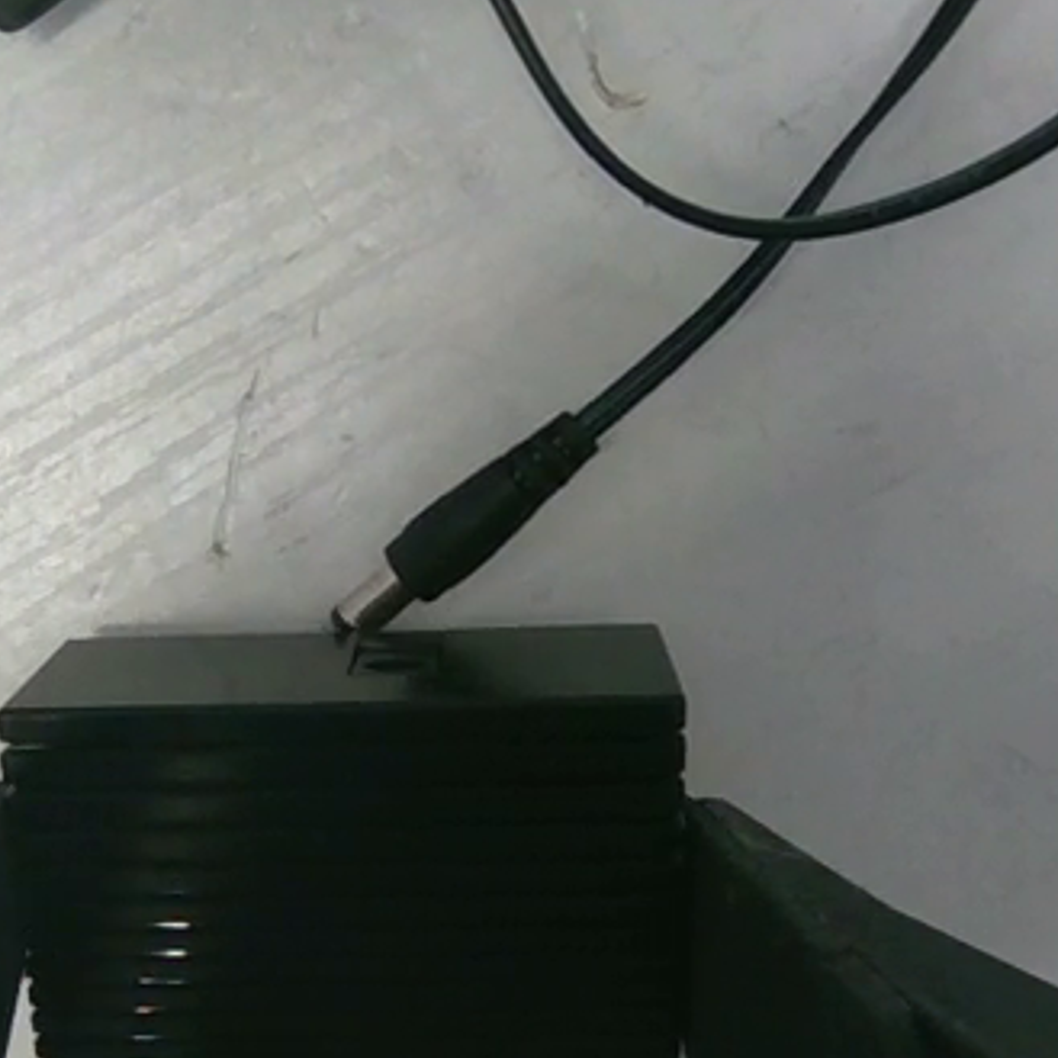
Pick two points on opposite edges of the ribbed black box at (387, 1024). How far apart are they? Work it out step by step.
Physical span ≈ 6.3 cm
Endpoints: (36, 1024), (676, 1024)
Span in the image = 676 - 36 = 640 px
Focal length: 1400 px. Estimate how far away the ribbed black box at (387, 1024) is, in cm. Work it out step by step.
Depth = focal length × physical span / span in the image = 1400 × 6.3 / 640 = 13.8 cm
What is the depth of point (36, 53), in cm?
15.2
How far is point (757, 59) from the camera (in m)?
0.146
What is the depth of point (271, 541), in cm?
16.0
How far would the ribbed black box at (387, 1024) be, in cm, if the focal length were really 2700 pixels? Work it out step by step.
Depth = focal length × physical span / span in the image = 2700 × 6.3 / 640 = 26.6 cm
